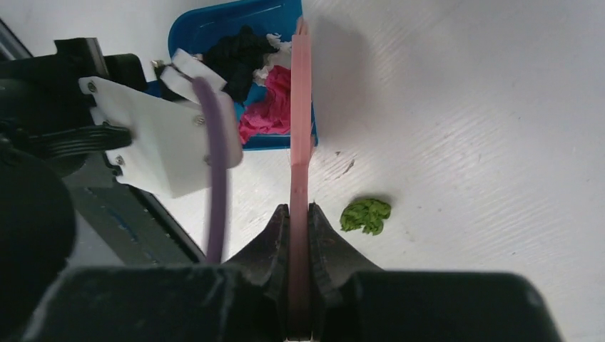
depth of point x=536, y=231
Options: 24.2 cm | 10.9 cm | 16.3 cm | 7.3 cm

24.2 cm

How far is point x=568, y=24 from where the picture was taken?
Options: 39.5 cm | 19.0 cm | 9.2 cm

19.0 cm

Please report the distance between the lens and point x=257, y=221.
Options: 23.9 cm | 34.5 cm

34.5 cm

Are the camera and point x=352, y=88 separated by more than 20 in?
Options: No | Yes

No

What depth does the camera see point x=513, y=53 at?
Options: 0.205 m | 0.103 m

0.205 m

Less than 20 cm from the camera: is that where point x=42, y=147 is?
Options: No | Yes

Yes

